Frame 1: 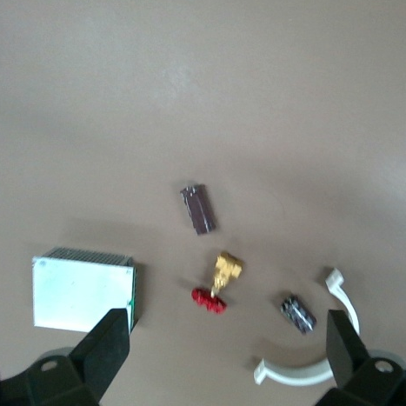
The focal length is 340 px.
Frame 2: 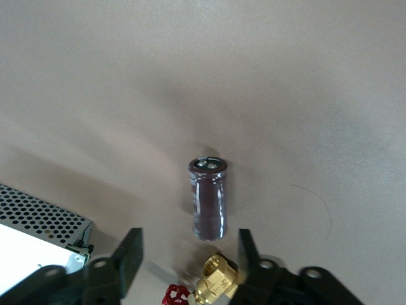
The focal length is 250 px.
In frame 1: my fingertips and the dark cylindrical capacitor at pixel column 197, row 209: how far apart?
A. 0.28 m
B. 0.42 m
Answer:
A
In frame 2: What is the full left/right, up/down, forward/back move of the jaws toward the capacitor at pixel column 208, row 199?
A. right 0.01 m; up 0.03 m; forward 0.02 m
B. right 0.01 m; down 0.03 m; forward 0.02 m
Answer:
A
